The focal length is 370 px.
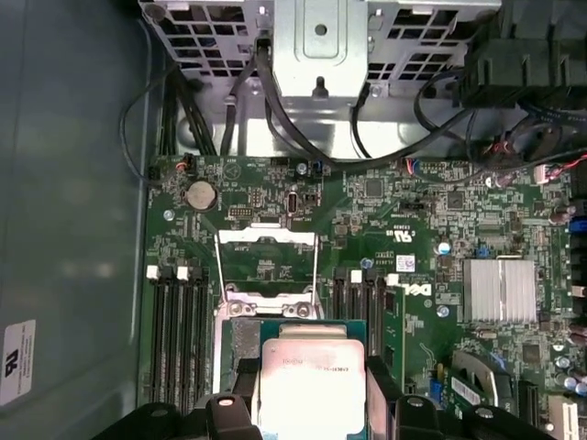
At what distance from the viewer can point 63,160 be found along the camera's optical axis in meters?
0.172

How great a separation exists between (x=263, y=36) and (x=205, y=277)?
0.527 ft

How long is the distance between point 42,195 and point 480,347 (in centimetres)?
27.5

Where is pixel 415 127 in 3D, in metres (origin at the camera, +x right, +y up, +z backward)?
(0.095, 0.073, -0.277)

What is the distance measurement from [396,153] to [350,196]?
0.143 feet

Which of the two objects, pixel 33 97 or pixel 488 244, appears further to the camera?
pixel 488 244

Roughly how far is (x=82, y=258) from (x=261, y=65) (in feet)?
0.460

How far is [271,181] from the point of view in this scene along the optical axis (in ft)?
0.859

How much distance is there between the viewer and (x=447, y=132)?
25.4cm

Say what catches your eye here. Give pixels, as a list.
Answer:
- cpu cover [245,236]

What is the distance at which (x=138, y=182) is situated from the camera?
25.3cm

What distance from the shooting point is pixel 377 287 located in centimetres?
24.9

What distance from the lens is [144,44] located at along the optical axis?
25.5cm

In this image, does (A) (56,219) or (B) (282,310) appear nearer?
(A) (56,219)

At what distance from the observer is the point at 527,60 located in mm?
190

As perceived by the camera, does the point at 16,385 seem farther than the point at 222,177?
No

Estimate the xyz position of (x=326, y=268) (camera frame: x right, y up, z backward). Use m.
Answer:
(0.024, -0.031, -0.256)

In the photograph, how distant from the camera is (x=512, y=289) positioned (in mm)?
242
